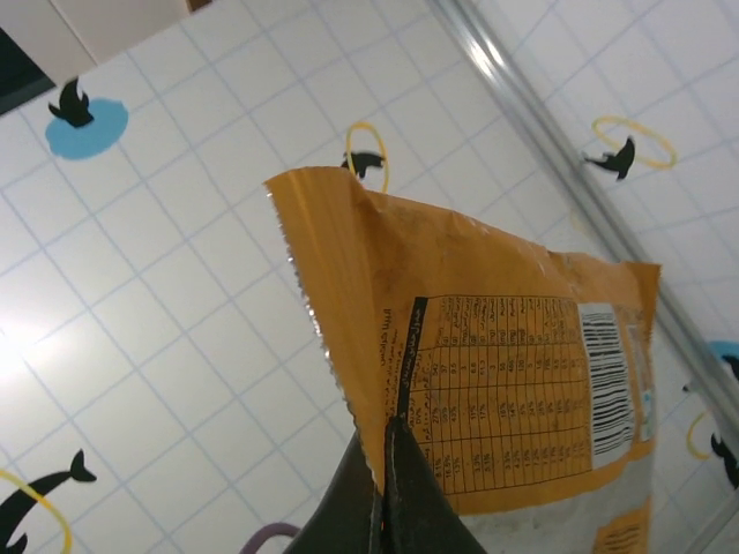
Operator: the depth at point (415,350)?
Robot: 115 millimetres
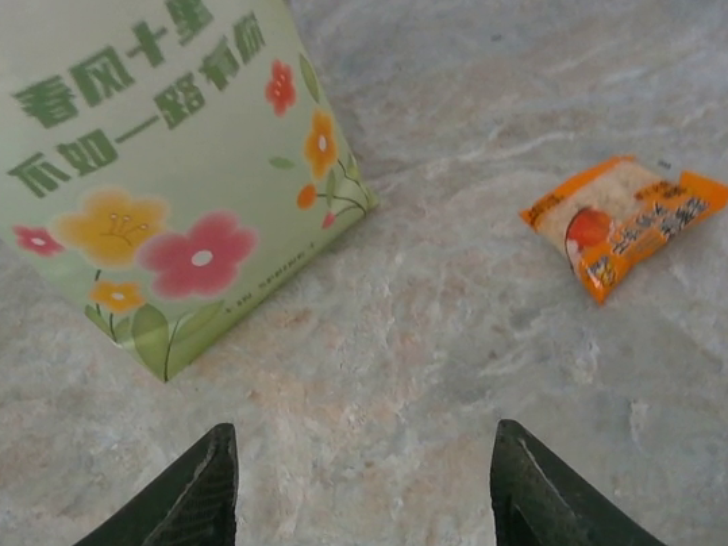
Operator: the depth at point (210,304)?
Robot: 342 millimetres
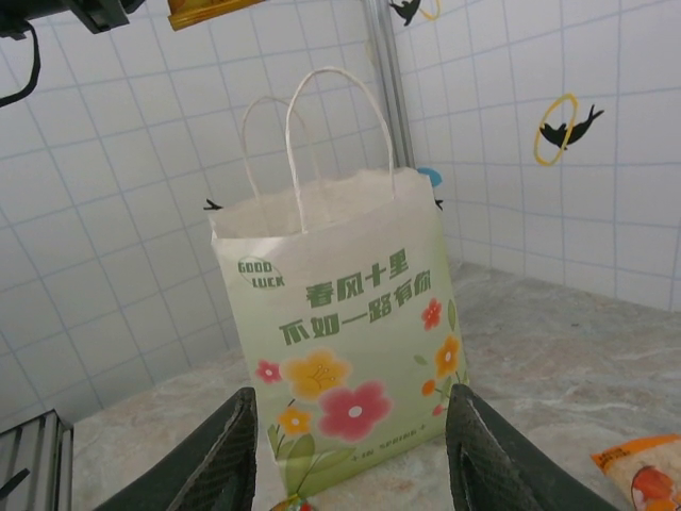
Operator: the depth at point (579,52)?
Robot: 541 millimetres
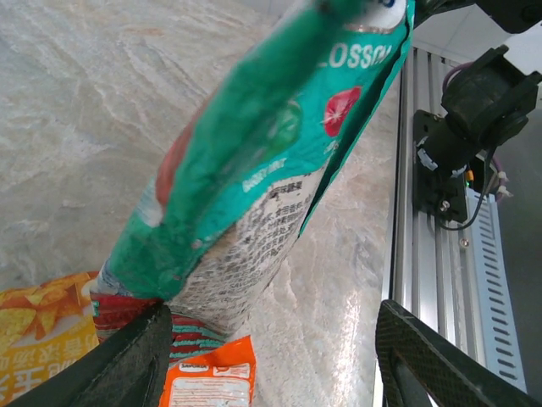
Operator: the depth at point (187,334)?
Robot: 117 millimetres
